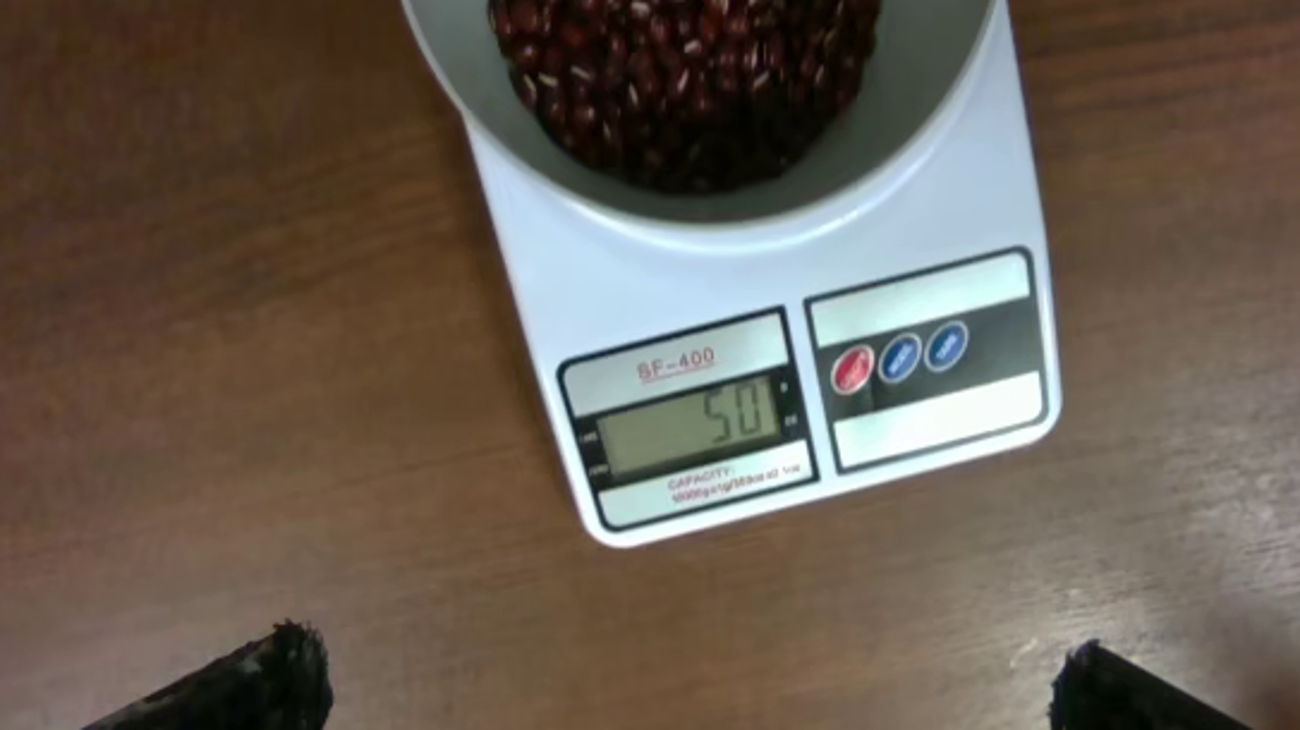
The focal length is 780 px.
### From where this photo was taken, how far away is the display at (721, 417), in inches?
9.1 in

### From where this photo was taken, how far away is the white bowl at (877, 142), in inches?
6.6 in

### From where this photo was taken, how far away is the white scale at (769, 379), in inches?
9.0 in

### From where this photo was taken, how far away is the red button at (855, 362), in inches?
9.1 in

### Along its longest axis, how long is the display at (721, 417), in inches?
2.0 in

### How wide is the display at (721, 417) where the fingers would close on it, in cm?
1.7 cm

